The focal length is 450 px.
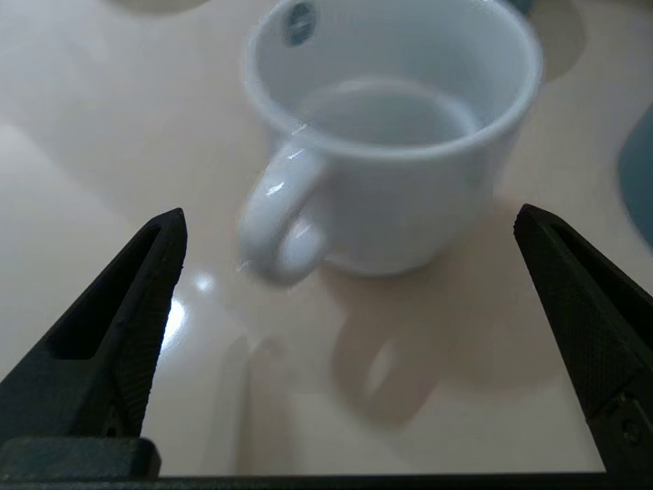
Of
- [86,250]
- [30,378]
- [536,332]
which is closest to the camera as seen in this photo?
[30,378]

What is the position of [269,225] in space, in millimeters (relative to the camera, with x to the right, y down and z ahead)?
(-14, -5, 108)

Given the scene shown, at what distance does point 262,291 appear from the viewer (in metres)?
0.171

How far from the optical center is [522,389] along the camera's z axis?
5.78 inches

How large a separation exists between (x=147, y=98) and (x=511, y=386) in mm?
218

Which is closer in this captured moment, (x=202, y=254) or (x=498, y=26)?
(x=498, y=26)

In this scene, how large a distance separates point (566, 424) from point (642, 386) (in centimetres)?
7.7

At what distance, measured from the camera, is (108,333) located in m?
0.080

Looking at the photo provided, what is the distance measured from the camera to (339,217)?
0.419 ft

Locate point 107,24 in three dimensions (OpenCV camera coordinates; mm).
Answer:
(-138, -138, 279)

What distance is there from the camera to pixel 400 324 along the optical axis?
6.33 inches

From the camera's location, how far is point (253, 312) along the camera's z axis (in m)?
0.167

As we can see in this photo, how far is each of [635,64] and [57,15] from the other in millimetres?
343

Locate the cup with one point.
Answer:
[394,131]

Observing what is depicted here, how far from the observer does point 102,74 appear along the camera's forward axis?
25.1 centimetres

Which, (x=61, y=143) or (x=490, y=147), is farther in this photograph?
(x=61, y=143)

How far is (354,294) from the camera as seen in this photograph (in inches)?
6.63

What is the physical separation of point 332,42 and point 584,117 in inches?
5.23
